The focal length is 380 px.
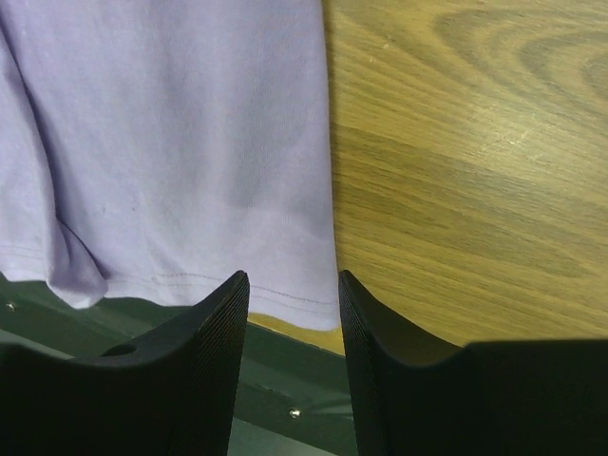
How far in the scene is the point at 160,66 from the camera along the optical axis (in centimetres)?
15.1

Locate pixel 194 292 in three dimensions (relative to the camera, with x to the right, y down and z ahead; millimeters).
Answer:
(-66, 36, 221)

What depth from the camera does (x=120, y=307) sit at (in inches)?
10.41

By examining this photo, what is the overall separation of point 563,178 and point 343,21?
10.2 centimetres

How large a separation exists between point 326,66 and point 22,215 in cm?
19.4

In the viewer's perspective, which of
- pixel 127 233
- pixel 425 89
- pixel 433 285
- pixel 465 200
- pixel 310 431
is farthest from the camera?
pixel 310 431

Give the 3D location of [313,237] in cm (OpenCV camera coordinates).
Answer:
(0.3, 0.3, 18.0)

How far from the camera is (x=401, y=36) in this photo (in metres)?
0.13

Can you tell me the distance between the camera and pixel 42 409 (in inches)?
1.50

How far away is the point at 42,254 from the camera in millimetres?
227

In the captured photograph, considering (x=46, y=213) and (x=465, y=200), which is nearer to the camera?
(x=465, y=200)

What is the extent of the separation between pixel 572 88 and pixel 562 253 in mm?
71

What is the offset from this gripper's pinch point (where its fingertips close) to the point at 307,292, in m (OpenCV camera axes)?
(0.006, 0.014, 0.052)

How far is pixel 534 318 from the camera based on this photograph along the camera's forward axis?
0.604 ft

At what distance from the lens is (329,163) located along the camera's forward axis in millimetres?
159

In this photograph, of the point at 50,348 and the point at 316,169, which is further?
the point at 50,348

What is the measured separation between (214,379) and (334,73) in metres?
0.11

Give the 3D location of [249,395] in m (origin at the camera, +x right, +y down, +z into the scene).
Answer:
(-0.043, 0.127, 0.287)

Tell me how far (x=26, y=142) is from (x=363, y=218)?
170 mm

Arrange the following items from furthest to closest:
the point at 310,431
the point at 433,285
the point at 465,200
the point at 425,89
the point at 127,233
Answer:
1. the point at 310,431
2. the point at 127,233
3. the point at 433,285
4. the point at 465,200
5. the point at 425,89

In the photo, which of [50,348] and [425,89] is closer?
[425,89]

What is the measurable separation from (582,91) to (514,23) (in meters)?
0.03

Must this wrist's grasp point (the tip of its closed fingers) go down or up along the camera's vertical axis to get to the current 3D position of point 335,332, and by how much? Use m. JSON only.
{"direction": "down", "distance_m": 0.041}

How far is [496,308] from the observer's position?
186 millimetres

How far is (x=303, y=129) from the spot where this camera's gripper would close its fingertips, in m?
0.06

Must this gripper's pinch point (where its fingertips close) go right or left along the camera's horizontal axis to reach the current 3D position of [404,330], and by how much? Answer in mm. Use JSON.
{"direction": "right", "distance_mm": 28}

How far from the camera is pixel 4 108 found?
0.18 m
